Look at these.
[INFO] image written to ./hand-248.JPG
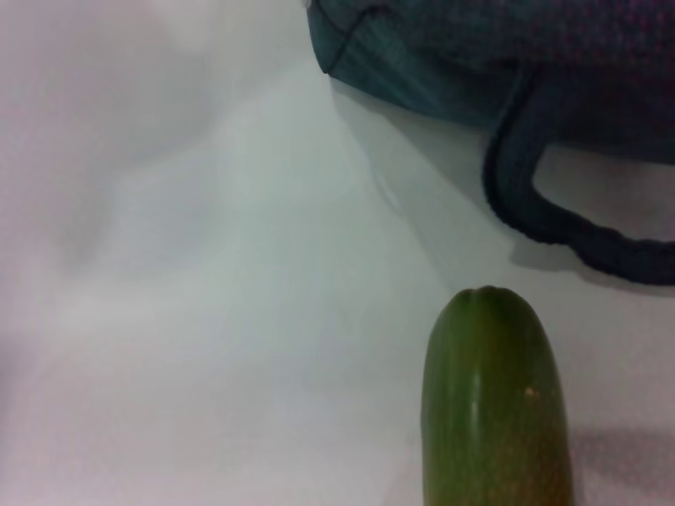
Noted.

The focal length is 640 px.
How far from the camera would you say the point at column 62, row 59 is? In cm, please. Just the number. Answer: 30.7
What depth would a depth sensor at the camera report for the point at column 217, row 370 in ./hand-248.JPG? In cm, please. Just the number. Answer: 24.1
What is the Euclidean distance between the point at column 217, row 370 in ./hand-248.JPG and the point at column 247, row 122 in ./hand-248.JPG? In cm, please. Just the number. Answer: 10.9
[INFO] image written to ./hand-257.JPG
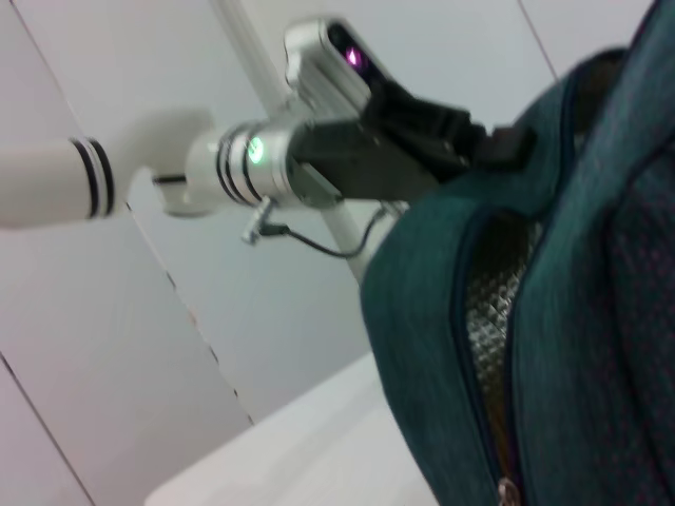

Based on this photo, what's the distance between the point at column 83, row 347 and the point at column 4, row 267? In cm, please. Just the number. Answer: 21.8
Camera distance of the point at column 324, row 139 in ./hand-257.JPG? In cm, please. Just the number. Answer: 35.5
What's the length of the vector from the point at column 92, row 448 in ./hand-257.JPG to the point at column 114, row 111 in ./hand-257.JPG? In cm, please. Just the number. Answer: 67.0
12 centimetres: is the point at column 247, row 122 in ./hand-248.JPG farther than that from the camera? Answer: Yes
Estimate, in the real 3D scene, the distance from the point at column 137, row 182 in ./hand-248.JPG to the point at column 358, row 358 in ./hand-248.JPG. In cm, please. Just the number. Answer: 12.5
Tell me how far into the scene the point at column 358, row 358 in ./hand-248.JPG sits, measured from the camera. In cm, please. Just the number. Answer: 23.2
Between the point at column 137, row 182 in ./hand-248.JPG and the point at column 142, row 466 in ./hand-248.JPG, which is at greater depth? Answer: point at column 137, row 182 in ./hand-248.JPG
